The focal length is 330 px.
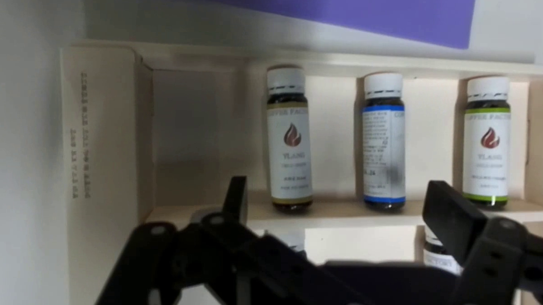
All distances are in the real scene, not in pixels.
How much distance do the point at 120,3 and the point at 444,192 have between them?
0.199 m

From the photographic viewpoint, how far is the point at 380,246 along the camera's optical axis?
0.211 metres

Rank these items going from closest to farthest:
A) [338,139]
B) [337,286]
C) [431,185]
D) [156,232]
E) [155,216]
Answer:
[337,286]
[156,232]
[431,185]
[155,216]
[338,139]

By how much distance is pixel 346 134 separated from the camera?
0.674 feet

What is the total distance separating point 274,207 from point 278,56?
8.5 centimetres

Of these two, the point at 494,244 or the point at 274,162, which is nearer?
the point at 494,244

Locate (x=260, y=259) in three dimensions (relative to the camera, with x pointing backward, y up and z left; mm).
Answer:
(-88, -28, 3)

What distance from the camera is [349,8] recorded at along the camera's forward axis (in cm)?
20.8

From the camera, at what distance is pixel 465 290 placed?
0.247ft

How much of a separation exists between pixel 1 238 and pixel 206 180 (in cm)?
11.9

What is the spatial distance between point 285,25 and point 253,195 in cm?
10.6

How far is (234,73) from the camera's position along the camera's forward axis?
0.647 ft

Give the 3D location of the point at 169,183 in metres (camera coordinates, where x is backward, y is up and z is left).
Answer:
(-0.194, -0.018, 0.060)

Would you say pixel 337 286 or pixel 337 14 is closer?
pixel 337 286

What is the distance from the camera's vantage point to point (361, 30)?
0.688ft

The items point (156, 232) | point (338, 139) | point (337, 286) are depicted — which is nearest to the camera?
point (337, 286)

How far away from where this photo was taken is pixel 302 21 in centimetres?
20.6

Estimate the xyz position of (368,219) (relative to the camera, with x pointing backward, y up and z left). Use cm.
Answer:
(-19.0, -3.9, -5.5)

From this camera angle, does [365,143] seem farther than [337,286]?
Yes

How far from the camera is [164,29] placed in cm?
19.7

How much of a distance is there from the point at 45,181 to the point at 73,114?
5.5cm

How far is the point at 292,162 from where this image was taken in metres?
0.184

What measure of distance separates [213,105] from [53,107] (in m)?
0.090
